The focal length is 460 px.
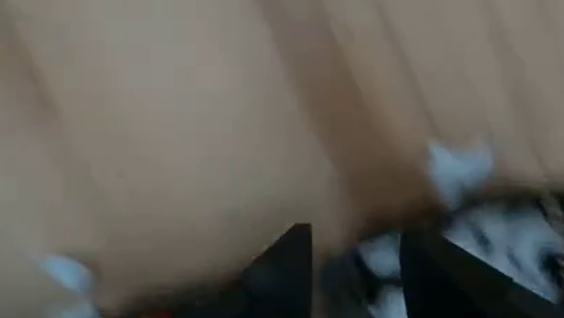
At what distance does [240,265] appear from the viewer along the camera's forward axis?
0.761ft

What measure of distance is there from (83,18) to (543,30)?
0.206 meters

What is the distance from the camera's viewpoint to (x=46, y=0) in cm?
21.8

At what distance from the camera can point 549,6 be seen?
0.186m

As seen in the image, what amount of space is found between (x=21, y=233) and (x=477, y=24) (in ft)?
0.811

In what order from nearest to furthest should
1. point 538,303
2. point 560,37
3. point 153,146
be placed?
point 538,303, point 560,37, point 153,146

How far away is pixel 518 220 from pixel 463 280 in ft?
0.469

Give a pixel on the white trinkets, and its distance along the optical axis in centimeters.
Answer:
[497,245], 19.8 centimeters

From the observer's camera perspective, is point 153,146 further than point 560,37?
Yes

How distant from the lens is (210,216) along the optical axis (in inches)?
9.01

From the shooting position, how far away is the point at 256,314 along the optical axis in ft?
0.210

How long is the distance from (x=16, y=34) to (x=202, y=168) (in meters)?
0.108

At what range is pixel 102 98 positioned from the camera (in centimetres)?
22.4

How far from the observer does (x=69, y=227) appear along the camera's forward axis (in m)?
0.241

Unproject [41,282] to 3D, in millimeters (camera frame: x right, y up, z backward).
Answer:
(-128, -66, -251)

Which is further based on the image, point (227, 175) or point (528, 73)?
point (227, 175)

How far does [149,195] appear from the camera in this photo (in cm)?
23.1

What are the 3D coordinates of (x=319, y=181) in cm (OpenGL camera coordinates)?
(1.8, -1.1, -21.7)
